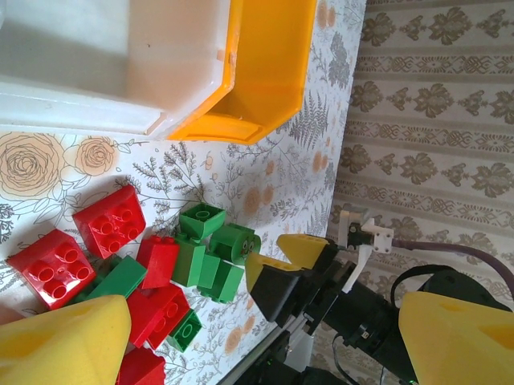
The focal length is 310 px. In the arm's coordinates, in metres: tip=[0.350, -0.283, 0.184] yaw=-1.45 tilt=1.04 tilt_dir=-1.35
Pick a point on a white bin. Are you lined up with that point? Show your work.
White bin: pixel (120, 88)
Where the gripper would land, going straight down: (7, 204)
Error right in the image ≈ 0.082 m
Error up in the image ≈ 0.059 m
Image right, in the arm's axes = (cos(yaw), sin(yaw)) = (cos(-1.45), sin(-1.45)) = (0.121, -0.993)
Image up, in the arm's axes = (-sin(yaw), cos(yaw)) = (0.993, 0.121)
Move = error right × image right + error up × image up = 0.082 × (0.121, -0.993) + 0.059 × (0.993, 0.121) = (0.069, -0.074) m
Target = tip + move = (0.350, -0.283) + (0.069, -0.074) = (0.419, -0.357) m
Length of the move = √(0.069² + (-0.074)²) = 0.101 m
Lined up (within 0.02 m)? 0.101 ≥ 0.02, so no
